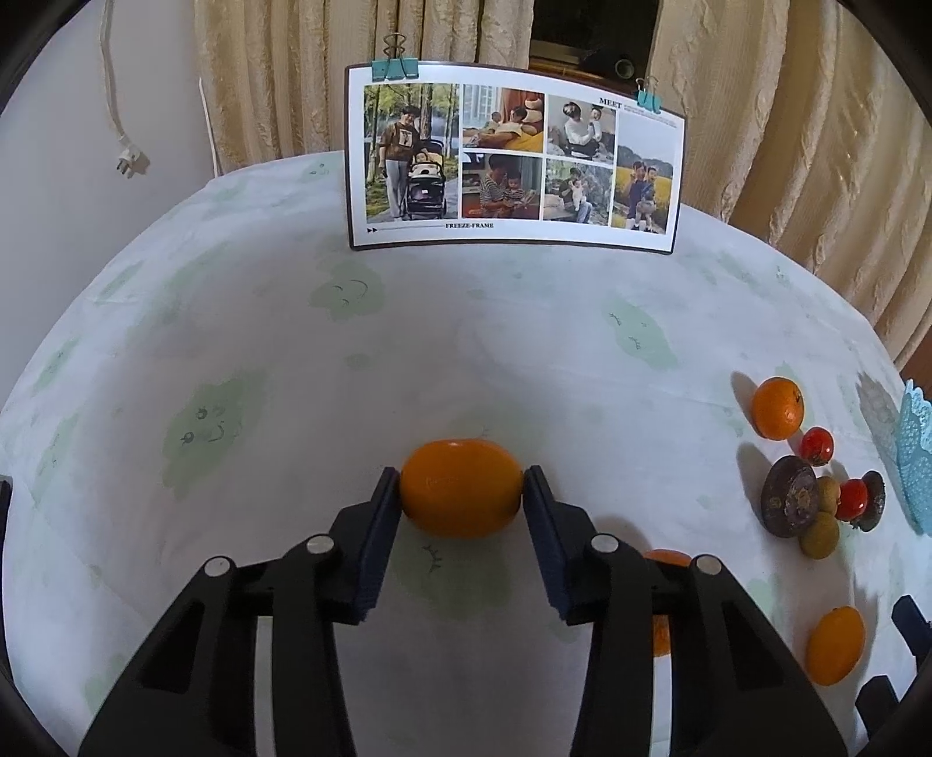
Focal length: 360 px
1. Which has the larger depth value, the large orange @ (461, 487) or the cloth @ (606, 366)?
The cloth lies farther out.
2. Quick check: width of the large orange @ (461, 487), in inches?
Roughly 1.5 inches.
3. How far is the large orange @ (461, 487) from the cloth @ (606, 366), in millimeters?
It comes to 121 millimeters.
